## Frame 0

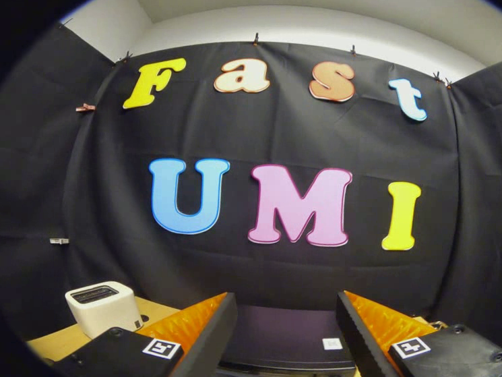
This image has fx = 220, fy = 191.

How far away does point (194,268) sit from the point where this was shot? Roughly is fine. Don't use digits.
seventy-six centimetres
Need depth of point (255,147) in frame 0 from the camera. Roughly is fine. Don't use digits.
eighty-one centimetres
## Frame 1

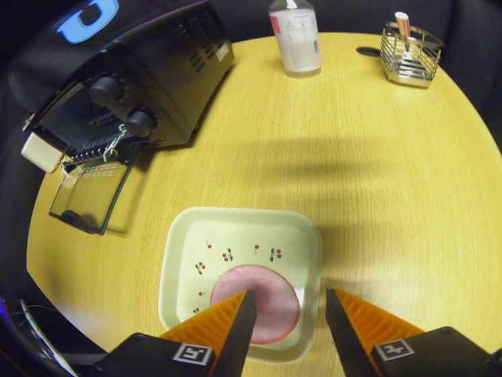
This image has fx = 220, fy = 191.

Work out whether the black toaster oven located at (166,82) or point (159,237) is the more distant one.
point (159,237)
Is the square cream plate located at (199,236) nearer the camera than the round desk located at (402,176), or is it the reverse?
the round desk
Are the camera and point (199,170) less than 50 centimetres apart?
yes
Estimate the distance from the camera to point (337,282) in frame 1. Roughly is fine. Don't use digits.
sixteen centimetres
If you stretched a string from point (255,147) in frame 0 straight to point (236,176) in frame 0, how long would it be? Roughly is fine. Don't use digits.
fourteen centimetres
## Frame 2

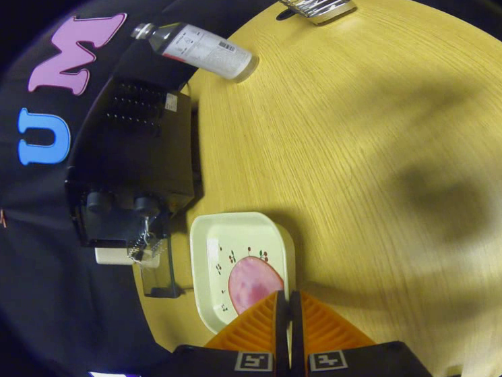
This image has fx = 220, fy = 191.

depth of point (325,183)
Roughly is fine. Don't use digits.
seventeen centimetres
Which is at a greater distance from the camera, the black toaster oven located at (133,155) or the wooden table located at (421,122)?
the black toaster oven
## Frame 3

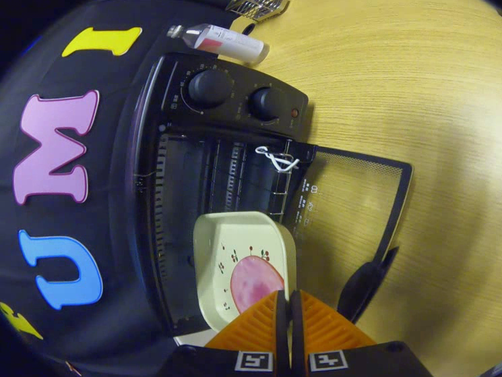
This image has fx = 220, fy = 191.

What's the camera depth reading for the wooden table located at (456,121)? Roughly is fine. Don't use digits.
thirteen centimetres
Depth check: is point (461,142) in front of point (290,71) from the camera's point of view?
yes
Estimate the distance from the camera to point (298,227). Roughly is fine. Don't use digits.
twenty-nine centimetres
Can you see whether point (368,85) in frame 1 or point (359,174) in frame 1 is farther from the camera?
point (368,85) in frame 1
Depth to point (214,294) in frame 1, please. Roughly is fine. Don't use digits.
eighteen centimetres
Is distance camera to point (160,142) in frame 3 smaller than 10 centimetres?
no
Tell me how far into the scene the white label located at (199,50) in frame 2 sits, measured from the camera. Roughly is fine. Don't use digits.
twenty-two centimetres
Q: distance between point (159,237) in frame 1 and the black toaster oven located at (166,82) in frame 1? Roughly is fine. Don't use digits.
twenty centimetres
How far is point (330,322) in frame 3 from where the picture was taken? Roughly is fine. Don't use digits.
nine centimetres
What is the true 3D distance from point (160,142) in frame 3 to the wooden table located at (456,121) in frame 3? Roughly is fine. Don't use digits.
twenty-seven centimetres
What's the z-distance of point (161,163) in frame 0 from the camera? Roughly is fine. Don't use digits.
eighty-four centimetres
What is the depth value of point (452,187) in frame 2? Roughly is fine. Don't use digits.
nine centimetres
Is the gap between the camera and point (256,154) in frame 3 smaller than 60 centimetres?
yes
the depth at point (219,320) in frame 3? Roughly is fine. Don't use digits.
twenty-one centimetres
